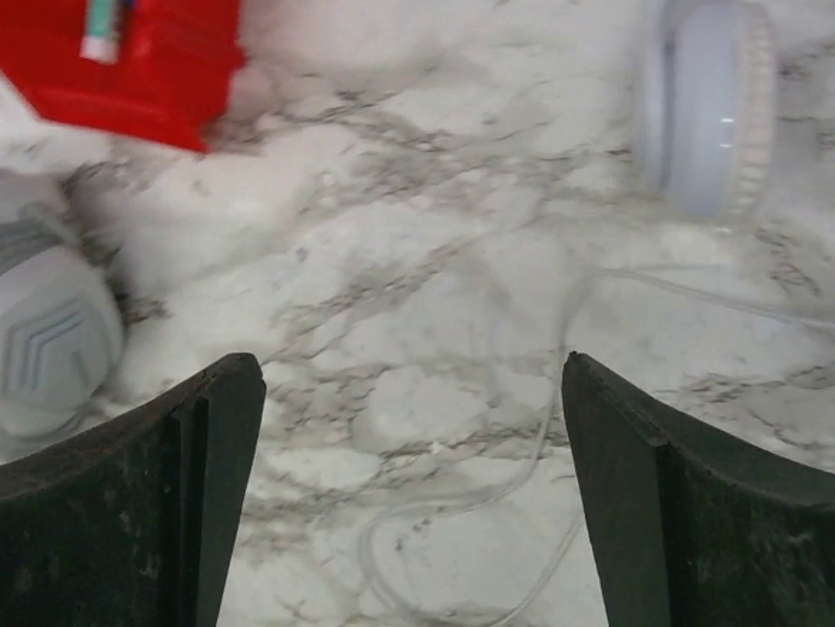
Prompt: If the hand keeps moving straight where it points, how far until the fingertips are level with the white headset at (709, 66)? Answer in millimeters.
Response: 115 mm

Prompt: I need to know whether the red bin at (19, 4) is less than 500 mm from the hand's fingertips.
Response: Yes

Prompt: Find the left/right offset of the white headset at (709, 66) relative to the tips of the gripper. Answer in millimeters.
Response: Right by 103 mm

